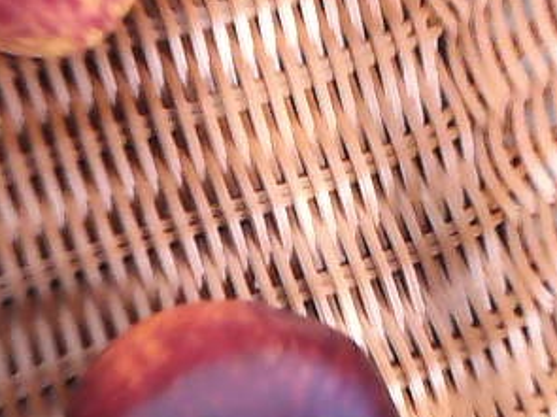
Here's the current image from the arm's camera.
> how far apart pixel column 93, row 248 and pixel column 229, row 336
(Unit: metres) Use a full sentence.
A straight line from pixel column 93, row 248 to pixel column 229, row 336 would be 0.062 m long.
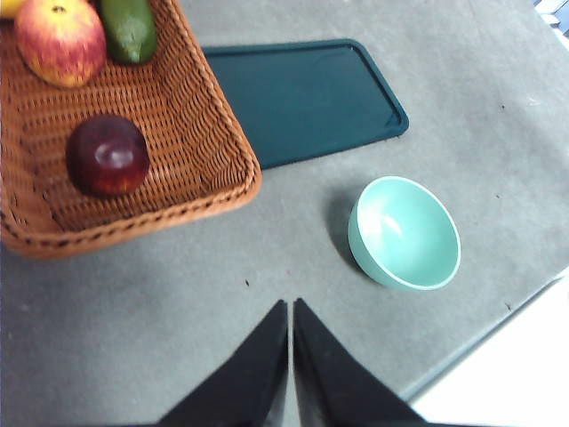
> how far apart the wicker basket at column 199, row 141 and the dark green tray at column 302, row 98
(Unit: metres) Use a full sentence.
A straight line from the wicker basket at column 199, row 141 to the dark green tray at column 302, row 98 would be 0.171 m long.
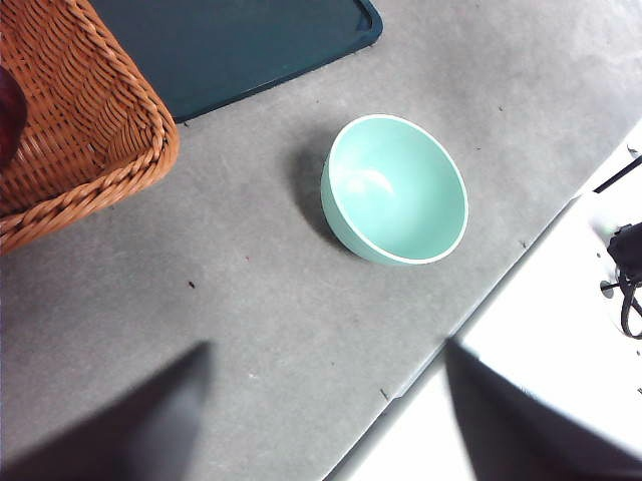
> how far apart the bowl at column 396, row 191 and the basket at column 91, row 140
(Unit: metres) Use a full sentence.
A straight line from the bowl at column 396, row 191 to the basket at column 91, row 140 would be 0.237 m long.
